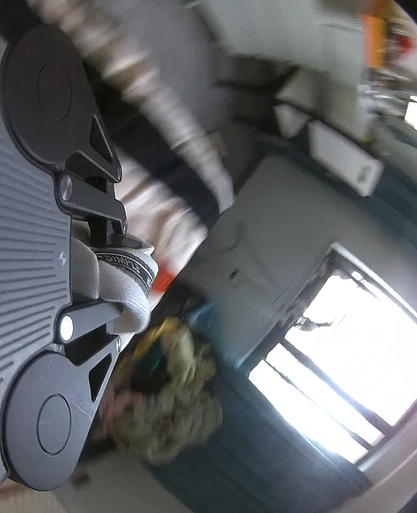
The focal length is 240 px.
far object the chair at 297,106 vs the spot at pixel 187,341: The spot at pixel 187,341
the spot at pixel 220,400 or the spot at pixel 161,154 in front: The spot at pixel 161,154
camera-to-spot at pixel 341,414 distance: 4 ft
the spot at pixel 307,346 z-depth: 5 ft
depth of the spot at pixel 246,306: 5 ft
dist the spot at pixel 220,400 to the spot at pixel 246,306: 2 ft
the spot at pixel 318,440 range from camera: 4 ft
